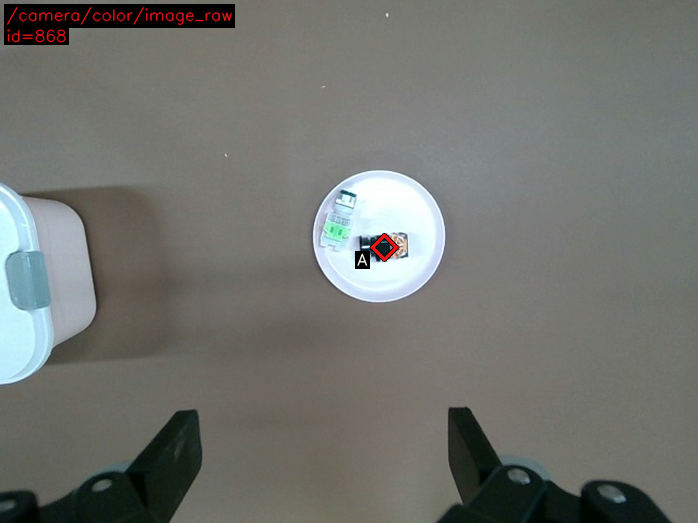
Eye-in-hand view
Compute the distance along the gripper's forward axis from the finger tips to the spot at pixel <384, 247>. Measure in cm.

42.9 centimeters

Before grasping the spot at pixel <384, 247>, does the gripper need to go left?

no

